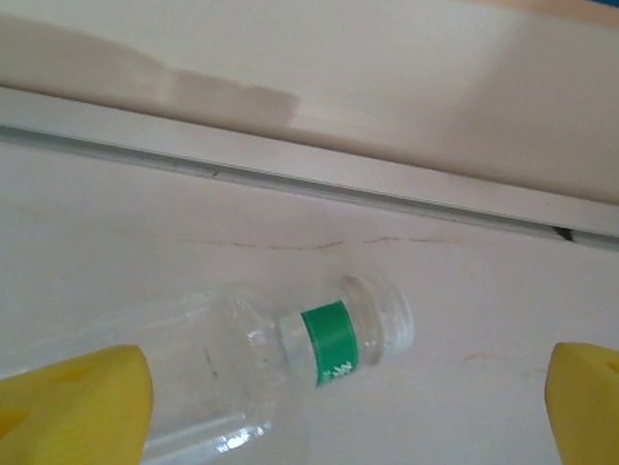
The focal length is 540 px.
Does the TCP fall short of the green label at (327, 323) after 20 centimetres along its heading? No.
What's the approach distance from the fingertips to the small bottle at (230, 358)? 0.111 metres.
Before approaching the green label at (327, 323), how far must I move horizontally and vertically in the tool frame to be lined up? Left 0.007 metres and down 0.077 metres.
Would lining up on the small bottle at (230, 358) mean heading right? No.
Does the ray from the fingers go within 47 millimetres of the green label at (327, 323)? No.
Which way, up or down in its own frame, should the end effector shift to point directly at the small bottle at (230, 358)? Down.
